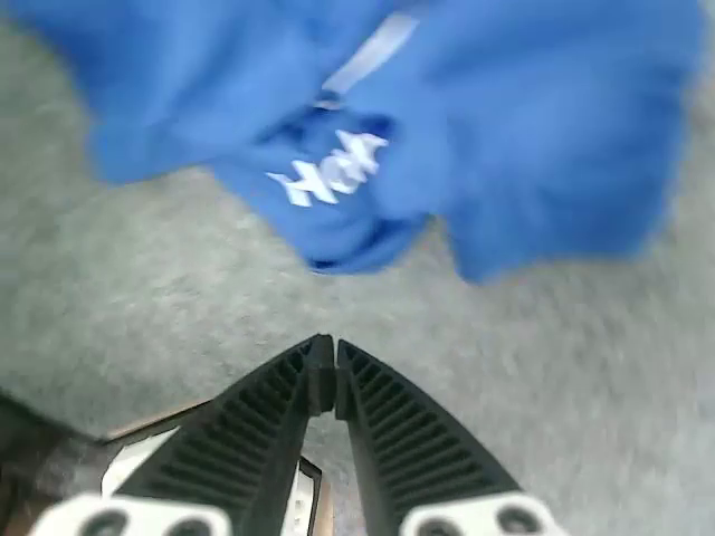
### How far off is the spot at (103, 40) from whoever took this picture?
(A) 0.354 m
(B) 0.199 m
(B)

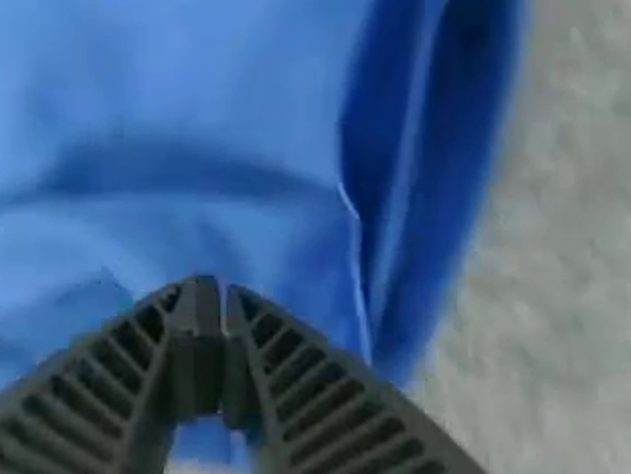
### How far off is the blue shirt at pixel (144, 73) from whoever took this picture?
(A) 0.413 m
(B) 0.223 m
(B)

